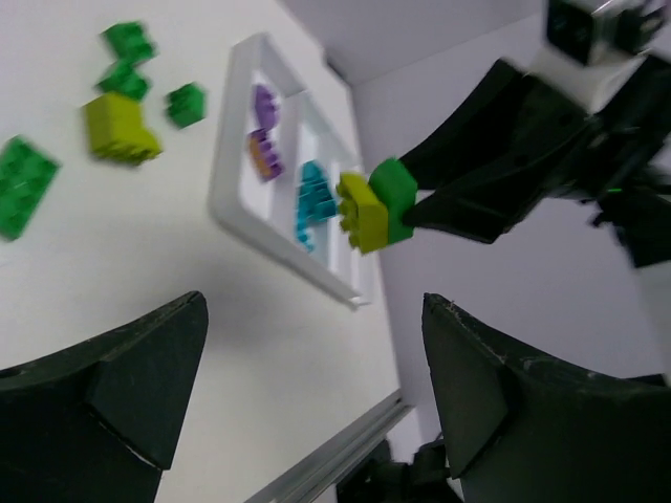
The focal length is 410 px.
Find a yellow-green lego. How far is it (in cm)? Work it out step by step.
Location: (122, 127)
Endpoints: (88, 147), (143, 118)
Size in the image = sqrt((143 - 88)**2 + (147 - 118)**2) = 62 px
Real size ~ 4.8 cm
Depth = focal length * real size / size in the image = 410 * 4.8 / 62 = 31.7 cm
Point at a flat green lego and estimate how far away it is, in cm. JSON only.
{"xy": [24, 186], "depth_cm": 26.6}
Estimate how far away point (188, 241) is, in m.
0.400
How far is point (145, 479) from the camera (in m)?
0.101
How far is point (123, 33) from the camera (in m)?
0.353
